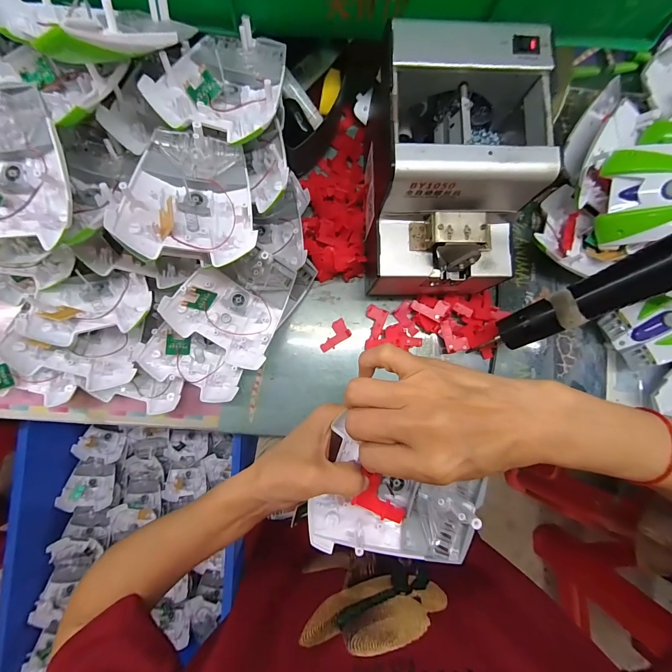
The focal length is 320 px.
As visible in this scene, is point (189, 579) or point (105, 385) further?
point (189, 579)

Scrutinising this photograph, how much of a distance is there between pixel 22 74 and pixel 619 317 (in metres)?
0.58

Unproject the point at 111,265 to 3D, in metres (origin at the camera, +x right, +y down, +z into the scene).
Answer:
(-0.199, -0.062, 0.287)

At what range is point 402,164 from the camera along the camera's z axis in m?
0.23

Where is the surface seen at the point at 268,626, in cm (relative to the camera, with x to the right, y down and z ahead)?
(-5.2, 22.4, 24.9)

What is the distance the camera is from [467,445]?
0.17 m

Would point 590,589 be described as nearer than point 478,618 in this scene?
No

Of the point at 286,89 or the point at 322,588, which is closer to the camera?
the point at 322,588

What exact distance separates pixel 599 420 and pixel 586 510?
0.89 meters

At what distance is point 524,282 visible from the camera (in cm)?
37.7

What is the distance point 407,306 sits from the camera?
36.3cm

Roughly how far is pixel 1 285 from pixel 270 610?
398 millimetres

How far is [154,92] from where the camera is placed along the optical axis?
0.25m

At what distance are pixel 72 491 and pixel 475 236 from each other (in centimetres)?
91.0

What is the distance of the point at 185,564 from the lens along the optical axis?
26.1 cm

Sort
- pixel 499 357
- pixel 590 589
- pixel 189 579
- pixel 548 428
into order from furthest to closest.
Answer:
pixel 590 589
pixel 189 579
pixel 499 357
pixel 548 428

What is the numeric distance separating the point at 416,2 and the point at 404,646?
47.1 centimetres

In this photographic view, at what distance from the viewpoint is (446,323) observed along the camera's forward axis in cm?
35.8

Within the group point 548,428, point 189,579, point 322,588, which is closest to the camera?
point 548,428

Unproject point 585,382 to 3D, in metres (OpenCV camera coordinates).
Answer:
(0.284, 0.053, 0.369)

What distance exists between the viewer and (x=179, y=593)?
698 mm

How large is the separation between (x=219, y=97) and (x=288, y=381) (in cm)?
26.2

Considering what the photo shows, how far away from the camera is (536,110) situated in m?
0.25
